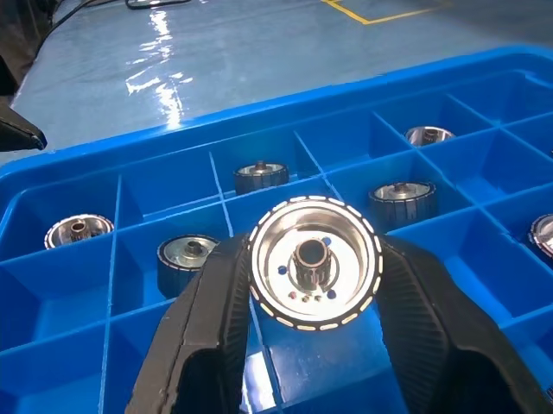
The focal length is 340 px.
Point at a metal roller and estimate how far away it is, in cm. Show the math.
Position in the image: (313, 261)
Edges: (313, 196), (319, 329)
Size in the image = sqrt((319 - 313)**2 + (329 - 196)**2) = 133 px
Actual size ~ 3.5 cm
Distance = focal length * actual size / size in the image = 340 * 3.5 / 133 = 8.9 cm
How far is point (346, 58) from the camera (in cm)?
40.8
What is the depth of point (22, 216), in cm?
17.1
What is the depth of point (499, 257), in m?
0.150
